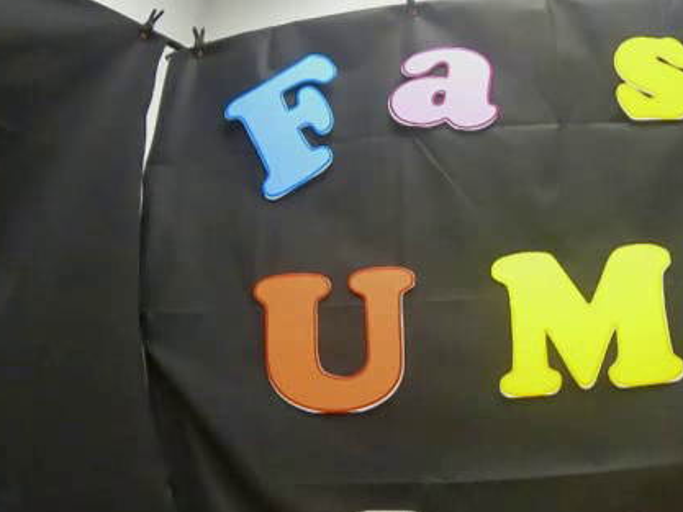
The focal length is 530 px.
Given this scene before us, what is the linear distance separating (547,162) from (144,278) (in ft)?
2.83

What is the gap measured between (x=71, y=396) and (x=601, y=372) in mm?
964

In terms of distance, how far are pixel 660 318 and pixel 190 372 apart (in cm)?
90.4

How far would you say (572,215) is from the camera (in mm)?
889

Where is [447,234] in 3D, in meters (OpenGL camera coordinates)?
(0.194, 0.046, -0.950)

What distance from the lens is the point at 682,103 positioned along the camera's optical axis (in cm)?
86.3

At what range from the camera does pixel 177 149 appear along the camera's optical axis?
1.16 metres

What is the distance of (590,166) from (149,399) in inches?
39.78

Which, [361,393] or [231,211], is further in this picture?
[231,211]

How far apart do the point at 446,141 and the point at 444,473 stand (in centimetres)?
70.8

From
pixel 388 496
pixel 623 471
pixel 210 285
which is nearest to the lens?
pixel 623 471

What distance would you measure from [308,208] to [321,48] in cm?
44.9

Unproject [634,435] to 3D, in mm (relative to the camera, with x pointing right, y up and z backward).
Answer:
(491, -354, -745)

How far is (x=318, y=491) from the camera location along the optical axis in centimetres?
88.7

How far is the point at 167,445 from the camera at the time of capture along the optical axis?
96.7 cm

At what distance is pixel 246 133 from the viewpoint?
1.13 metres

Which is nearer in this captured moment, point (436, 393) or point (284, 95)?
point (436, 393)

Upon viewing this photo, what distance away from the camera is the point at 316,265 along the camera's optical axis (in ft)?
3.30

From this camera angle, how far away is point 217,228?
3.540 ft

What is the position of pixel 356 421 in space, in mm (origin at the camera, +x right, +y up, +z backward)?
(16, -334, -902)

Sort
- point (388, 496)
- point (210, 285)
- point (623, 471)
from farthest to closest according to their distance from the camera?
1. point (210, 285)
2. point (388, 496)
3. point (623, 471)

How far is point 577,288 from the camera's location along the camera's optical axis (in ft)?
2.81
